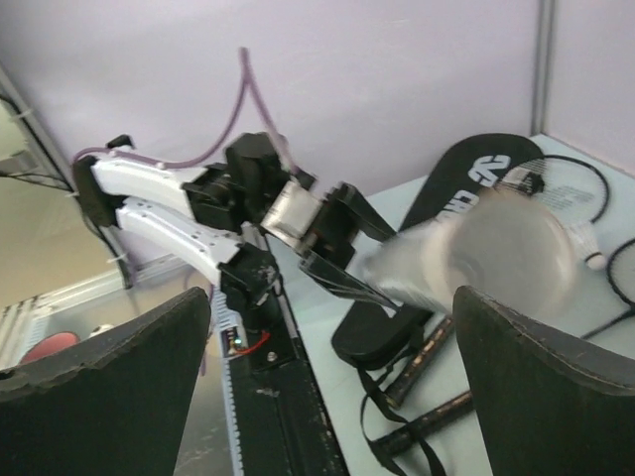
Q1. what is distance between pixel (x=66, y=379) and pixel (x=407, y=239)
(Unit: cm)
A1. about 27.0 centimetres

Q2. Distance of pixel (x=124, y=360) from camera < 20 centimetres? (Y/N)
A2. Y

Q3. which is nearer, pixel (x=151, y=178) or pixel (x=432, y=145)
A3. pixel (x=151, y=178)

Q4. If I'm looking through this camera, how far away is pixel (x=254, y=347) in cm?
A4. about 68.7 centimetres

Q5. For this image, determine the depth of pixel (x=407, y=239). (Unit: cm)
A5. about 31.8 centimetres

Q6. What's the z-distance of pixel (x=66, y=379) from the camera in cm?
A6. about 7.2 centimetres

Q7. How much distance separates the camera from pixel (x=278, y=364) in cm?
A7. about 65.2 centimetres

